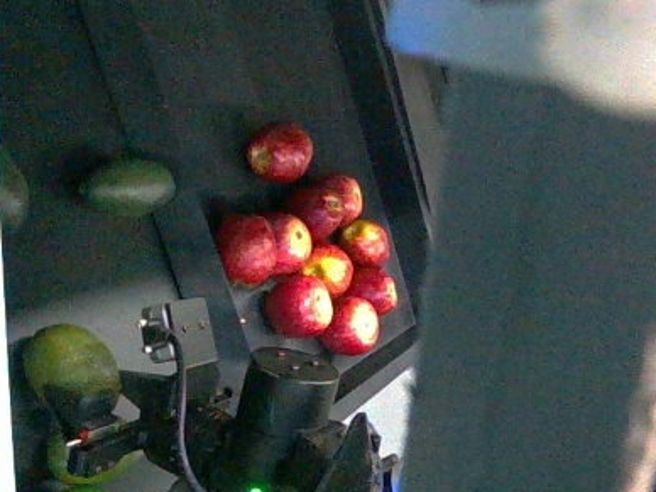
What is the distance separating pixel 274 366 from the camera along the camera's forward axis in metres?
0.394

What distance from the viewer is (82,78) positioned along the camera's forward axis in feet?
2.013

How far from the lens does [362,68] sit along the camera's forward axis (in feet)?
3.252

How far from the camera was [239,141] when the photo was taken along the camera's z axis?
0.793 m

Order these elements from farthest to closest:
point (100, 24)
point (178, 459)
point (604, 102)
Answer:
point (100, 24) > point (178, 459) > point (604, 102)

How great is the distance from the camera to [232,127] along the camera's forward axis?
31.08 inches

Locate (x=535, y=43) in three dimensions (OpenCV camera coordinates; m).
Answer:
(0.015, -0.014, 0.049)

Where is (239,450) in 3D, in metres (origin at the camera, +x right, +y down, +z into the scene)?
(-0.051, 0.118, 0.381)

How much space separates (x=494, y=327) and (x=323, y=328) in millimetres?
753

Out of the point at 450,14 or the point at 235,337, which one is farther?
the point at 235,337

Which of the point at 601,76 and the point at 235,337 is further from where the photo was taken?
the point at 235,337

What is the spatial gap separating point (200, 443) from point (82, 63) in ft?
1.274

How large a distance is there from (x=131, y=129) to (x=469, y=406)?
2.102 ft

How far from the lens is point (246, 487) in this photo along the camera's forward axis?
1.223 feet

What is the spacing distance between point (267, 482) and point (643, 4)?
365 mm

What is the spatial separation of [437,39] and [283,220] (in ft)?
2.367

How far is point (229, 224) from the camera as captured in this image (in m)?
0.726

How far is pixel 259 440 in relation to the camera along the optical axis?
378 mm

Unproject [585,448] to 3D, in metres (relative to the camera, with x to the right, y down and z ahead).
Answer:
(0.018, 0.014, 0.047)

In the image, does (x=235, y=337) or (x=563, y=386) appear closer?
(x=563, y=386)

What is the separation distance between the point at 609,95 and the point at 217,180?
707mm

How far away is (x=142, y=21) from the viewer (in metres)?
0.698

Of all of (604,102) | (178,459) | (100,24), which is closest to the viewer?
(604,102)
